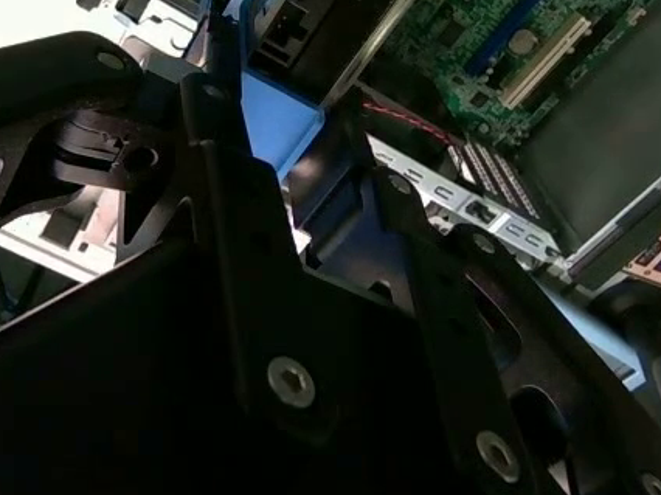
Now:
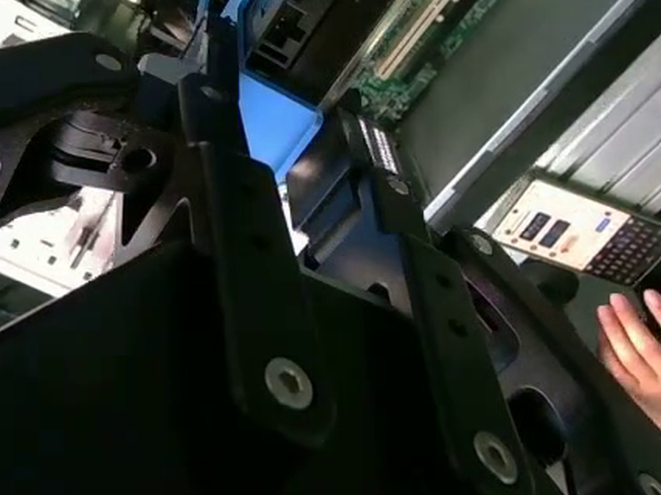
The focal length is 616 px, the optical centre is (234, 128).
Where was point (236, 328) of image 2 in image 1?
on the gripper
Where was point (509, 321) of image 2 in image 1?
on the gripper
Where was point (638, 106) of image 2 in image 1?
out of view
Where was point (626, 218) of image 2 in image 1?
out of view
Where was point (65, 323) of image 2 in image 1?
on the gripper
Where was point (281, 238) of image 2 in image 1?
on the gripper
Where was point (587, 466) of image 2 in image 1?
on the gripper
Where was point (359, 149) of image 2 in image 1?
on the gripper
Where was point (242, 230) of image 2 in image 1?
on the gripper
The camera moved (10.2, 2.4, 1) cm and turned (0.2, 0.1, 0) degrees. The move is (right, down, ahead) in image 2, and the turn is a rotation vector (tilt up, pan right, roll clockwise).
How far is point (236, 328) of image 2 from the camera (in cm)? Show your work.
Same point in image 1: it moves with the camera, so can't triangulate
Depth ≈ 6.8 cm
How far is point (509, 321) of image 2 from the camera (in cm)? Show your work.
Same point in image 1: it moves with the camera, so can't triangulate
Depth ≈ 10.6 cm
